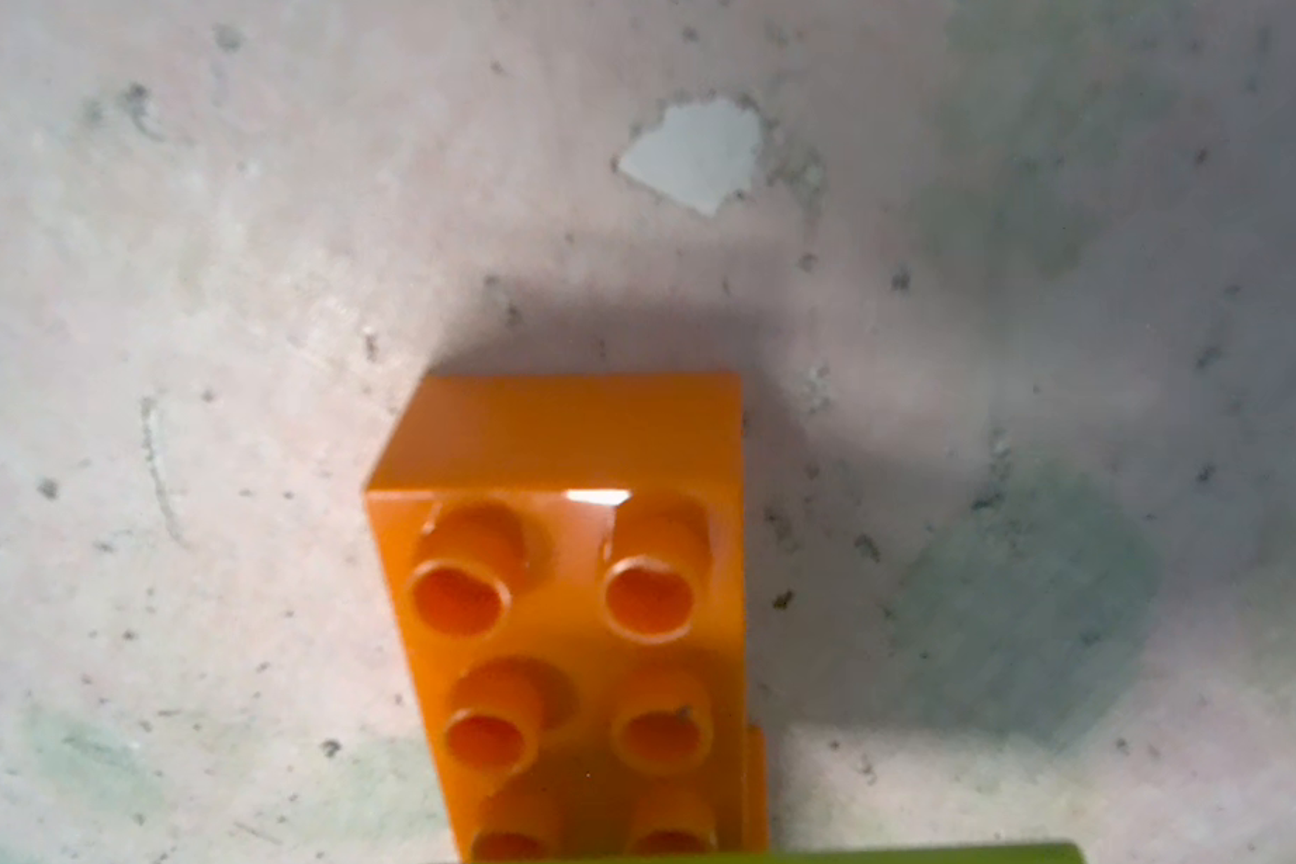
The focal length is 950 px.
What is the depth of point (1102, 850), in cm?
13.6
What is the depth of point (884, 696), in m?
0.12
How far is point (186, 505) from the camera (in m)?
0.10
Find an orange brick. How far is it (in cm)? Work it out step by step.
Location: (554, 502)
Endpoints: (400, 624), (744, 603)
Size in pixels = √((744 − 400)² + (624 − 603)²) = 345 px
Real size ≈ 2.9 cm
Distance from the camera = focal length × real size / size in pixels = 950 × 2.9 / 345 = 8.0 cm
